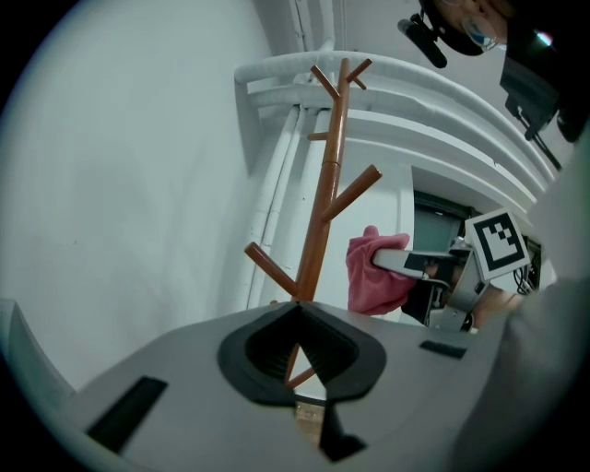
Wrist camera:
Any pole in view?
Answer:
yes
